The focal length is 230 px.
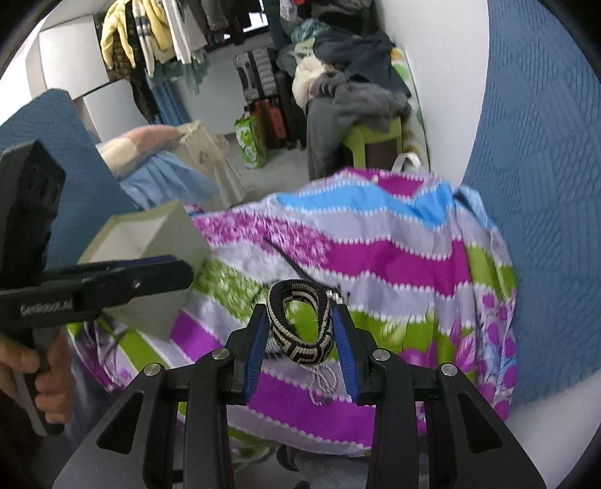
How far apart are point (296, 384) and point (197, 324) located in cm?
15.1

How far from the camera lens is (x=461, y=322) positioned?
0.186m

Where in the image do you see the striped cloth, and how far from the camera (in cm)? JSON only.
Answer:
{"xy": [394, 263], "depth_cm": 28.9}

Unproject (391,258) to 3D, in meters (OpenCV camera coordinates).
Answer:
(0.124, 0.010, 0.293)

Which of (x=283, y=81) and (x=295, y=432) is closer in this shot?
(x=295, y=432)

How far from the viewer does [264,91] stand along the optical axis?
1338mm

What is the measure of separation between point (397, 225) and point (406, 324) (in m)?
0.152

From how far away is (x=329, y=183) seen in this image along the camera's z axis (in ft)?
1.357

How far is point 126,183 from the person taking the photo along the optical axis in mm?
474

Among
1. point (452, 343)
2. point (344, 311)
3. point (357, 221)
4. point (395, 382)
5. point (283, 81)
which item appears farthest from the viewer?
point (283, 81)

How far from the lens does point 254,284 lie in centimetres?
31.2

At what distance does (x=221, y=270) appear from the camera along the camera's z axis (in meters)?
0.320

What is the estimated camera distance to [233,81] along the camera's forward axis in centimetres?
173.7

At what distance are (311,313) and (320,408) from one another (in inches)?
4.41

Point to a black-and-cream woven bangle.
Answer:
[301, 327]

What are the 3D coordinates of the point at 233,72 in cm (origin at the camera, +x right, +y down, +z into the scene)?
(-62.2, -170.7, 165.7)

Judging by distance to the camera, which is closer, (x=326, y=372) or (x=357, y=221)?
(x=326, y=372)

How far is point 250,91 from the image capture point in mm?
1338

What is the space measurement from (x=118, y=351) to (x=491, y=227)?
570mm
